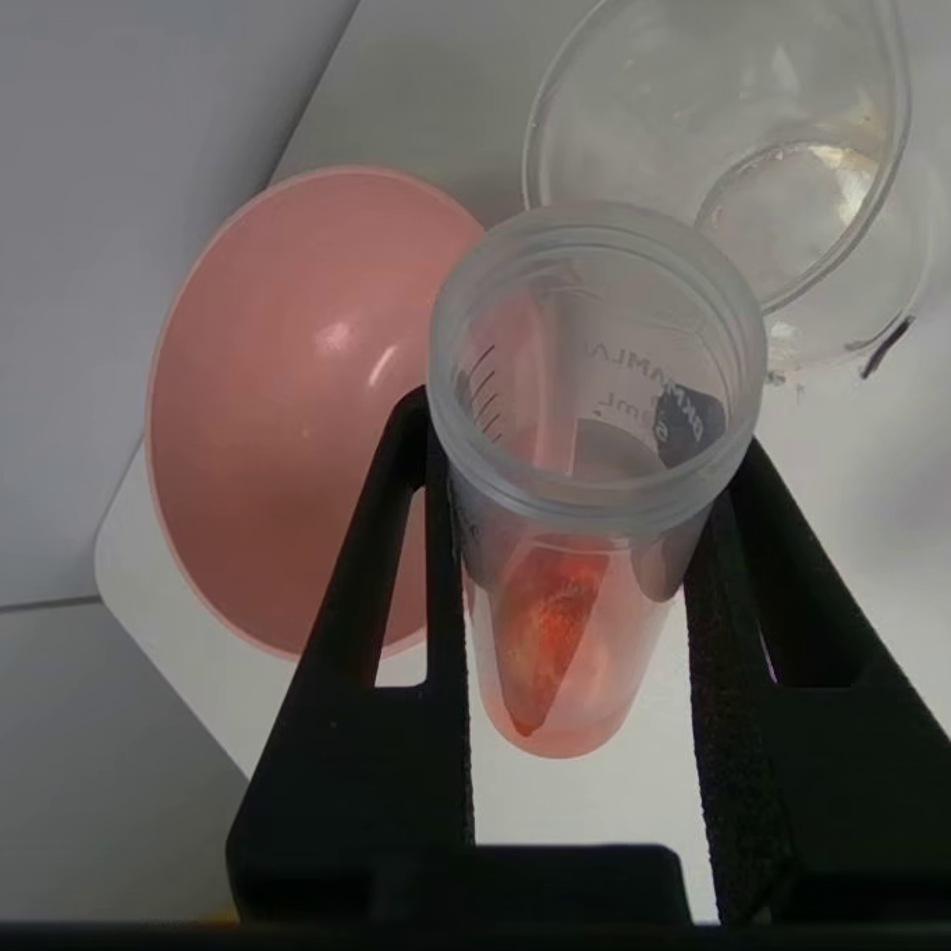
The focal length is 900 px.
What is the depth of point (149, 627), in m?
0.41
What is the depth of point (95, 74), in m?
0.30
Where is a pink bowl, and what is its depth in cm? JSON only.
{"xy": [293, 340], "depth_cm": 33.0}
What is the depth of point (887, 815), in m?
0.07
